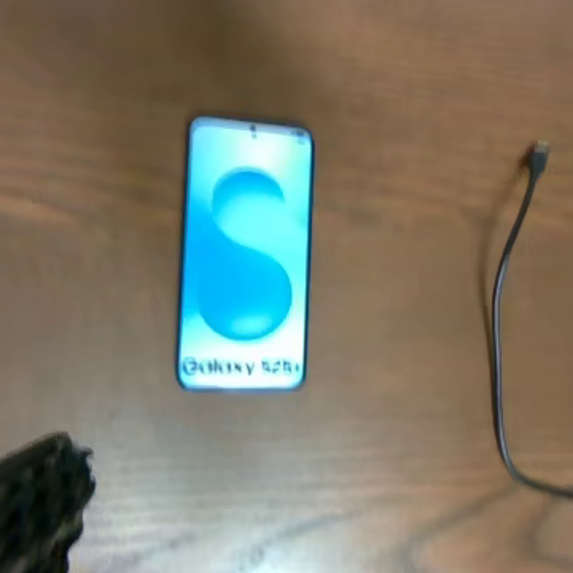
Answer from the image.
| the phone @ (247,225) lateral position vs fingertips (inches) | left by 2.2 |
| axial distance tip to the phone @ (247,225) (inches) | 8.6 |
